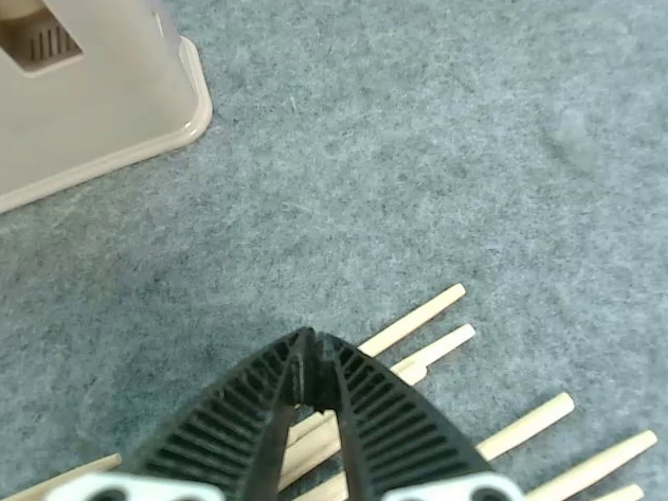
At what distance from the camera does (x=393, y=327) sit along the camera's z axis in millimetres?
165

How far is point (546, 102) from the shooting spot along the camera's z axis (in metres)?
0.200

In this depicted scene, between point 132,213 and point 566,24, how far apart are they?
21.2 centimetres

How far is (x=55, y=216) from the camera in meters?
0.213

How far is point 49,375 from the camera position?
0.181 meters

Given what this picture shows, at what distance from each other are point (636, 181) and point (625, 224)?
0.78 inches

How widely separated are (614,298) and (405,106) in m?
0.113

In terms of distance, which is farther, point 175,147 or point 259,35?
point 259,35

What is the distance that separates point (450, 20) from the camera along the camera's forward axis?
0.749 ft

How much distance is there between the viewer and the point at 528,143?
0.633 feet

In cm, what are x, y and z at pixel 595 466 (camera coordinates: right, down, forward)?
(7.7, 6.4, 14.0)

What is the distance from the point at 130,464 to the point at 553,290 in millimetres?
143

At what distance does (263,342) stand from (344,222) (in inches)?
2.20

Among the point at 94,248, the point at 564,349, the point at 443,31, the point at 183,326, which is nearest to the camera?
the point at 564,349

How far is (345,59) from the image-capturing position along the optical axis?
22.7 cm

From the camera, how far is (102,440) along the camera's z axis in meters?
0.168

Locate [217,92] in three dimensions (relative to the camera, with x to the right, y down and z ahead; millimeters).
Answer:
(-56, -75, 230)

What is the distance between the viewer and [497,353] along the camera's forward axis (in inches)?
6.32

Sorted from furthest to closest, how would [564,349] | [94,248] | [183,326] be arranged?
[94,248] → [183,326] → [564,349]

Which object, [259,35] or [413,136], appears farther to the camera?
[259,35]

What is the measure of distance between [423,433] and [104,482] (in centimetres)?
5.2

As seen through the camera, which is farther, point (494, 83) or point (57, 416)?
point (494, 83)

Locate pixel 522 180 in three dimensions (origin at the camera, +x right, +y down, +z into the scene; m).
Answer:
(0.074, -0.027, 0.186)
